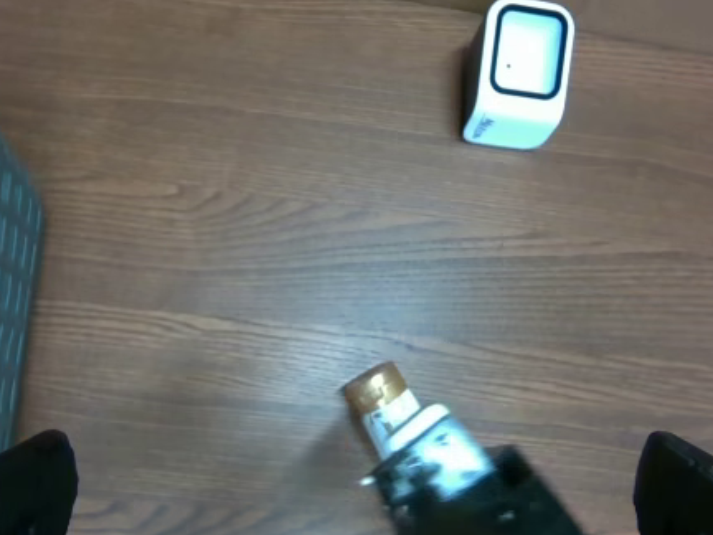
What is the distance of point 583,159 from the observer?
1.929 feet

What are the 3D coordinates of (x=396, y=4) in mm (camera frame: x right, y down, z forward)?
(45, -294, 599)

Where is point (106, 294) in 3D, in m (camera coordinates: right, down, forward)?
(-0.227, 0.025, 0.481)

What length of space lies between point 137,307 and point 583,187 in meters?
0.469

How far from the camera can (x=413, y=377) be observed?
1.657 ft

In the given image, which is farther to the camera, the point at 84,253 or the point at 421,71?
the point at 421,71

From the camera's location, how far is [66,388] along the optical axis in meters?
0.458

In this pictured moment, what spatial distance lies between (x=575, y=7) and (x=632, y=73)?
0.341 feet

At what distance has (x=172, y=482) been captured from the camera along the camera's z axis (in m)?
0.454

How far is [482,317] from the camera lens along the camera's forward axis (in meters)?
0.529

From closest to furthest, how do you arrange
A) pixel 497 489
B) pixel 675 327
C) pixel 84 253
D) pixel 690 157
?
pixel 497 489
pixel 84 253
pixel 675 327
pixel 690 157

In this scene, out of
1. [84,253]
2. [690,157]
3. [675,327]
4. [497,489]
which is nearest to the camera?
[497,489]

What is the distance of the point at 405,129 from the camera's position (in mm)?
564

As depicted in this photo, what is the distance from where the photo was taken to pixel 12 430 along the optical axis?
1.406ft

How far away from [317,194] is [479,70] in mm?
198

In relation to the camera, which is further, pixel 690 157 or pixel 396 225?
pixel 690 157

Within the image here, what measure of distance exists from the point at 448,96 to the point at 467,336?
0.258 metres

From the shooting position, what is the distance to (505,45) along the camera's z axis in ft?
1.685

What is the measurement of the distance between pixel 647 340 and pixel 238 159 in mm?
453

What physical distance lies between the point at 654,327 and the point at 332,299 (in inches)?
13.14

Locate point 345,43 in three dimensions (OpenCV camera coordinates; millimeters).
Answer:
(-12, -241, 578)

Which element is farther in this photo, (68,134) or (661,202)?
(661,202)

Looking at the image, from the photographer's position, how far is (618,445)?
0.519 m
